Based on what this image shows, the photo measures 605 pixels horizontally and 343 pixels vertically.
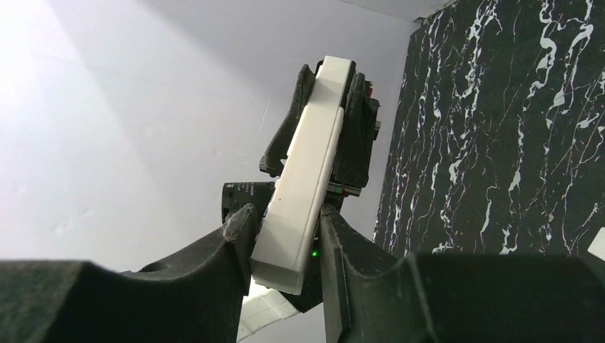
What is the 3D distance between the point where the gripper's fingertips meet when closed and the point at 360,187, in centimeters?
8.4

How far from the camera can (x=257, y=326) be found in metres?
0.35

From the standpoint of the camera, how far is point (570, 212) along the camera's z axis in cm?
33.4

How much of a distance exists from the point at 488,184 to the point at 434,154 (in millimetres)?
152

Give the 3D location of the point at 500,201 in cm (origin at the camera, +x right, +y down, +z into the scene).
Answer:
(27.3, 3.7, 42.5)

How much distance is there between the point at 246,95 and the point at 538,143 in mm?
570

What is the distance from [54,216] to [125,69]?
13.97 inches

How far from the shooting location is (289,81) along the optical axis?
747 mm

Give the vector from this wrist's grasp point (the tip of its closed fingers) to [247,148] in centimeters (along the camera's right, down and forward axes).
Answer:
(-12.5, -8.0, 58.6)

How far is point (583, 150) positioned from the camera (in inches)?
13.06

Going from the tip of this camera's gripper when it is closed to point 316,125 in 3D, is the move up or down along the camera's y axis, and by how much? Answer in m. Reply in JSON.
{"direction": "up", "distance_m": 0.044}

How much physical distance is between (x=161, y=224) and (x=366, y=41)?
66.5 cm

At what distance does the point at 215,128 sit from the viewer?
0.72m

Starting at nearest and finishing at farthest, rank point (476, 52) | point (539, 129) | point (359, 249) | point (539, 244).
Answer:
point (359, 249)
point (539, 244)
point (539, 129)
point (476, 52)

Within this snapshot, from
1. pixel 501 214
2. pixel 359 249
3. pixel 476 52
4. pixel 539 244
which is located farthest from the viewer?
pixel 476 52

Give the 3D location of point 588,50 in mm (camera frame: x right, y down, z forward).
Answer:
(325, -141, 348)

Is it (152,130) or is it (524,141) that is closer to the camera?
(524,141)

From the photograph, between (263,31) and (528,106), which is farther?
(263,31)

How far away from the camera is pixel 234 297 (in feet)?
0.32

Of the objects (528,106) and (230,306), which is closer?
(230,306)

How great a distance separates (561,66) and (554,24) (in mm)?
65

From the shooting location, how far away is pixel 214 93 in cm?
71.5

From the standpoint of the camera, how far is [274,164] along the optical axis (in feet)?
0.73

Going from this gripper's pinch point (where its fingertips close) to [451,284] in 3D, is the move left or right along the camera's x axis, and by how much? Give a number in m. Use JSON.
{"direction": "right", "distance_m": 0.023}

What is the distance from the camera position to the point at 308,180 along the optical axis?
0.466 ft

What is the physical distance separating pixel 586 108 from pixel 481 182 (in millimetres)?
158

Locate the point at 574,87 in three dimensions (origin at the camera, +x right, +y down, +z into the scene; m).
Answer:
(0.315, -0.101, 0.355)
